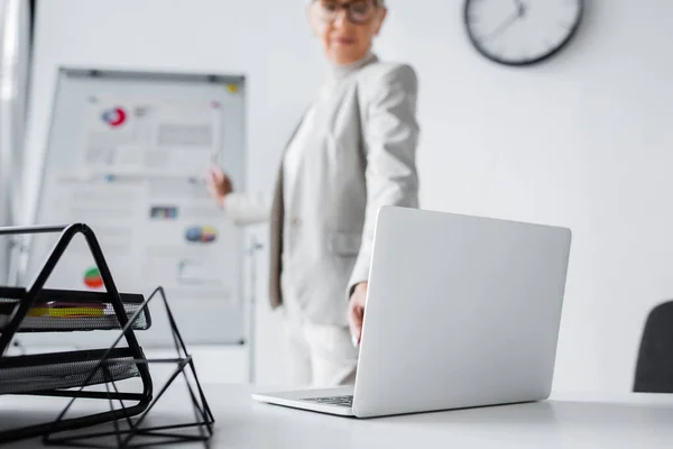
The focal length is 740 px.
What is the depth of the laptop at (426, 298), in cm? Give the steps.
Edges: (253, 394), (548, 394)
Actual size ≈ 30.9 cm
Size in the image = 548 − 253 = 295 px
Depth = focal length × actual size ÷ size in the image = 740 × 30.9 ÷ 295 = 77.5 cm
